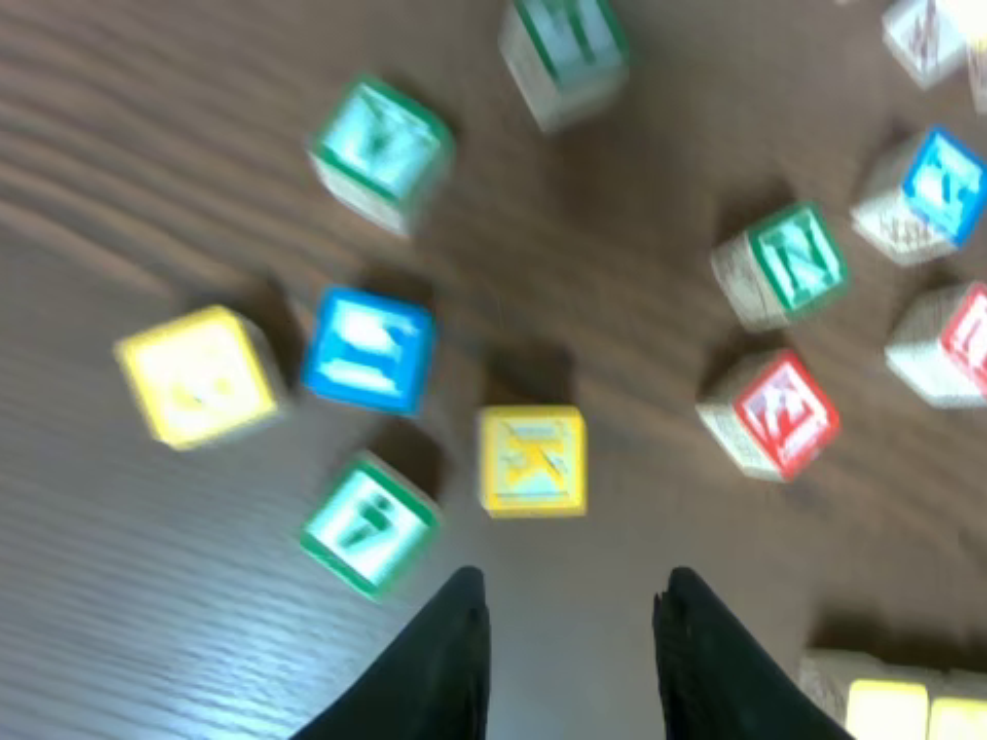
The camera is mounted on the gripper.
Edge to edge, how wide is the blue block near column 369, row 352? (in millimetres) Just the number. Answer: 33
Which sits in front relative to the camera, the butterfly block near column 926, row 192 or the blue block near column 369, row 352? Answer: blue block
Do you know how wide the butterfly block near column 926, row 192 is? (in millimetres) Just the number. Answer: 45
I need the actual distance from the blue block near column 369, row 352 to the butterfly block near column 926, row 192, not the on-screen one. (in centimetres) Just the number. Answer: 19.8
